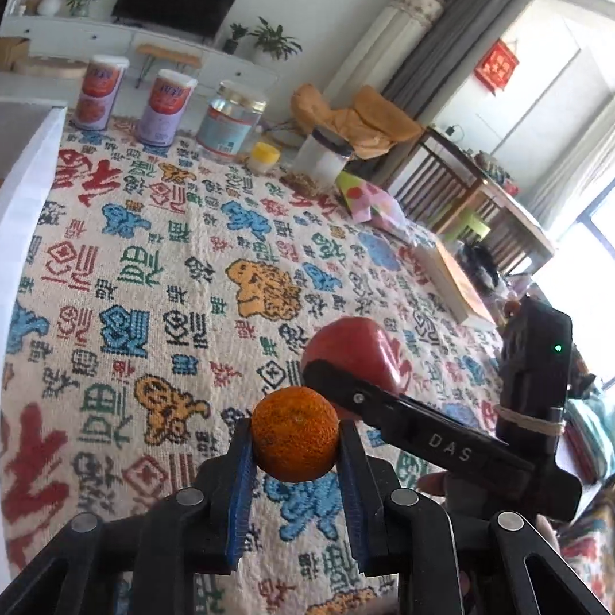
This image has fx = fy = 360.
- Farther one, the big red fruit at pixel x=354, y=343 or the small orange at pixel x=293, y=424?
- Probably the big red fruit.
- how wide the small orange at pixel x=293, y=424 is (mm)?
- Looks like 28 mm.
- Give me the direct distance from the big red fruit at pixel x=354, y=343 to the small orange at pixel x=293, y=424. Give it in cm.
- Roughly 13.2 cm in a straight line.
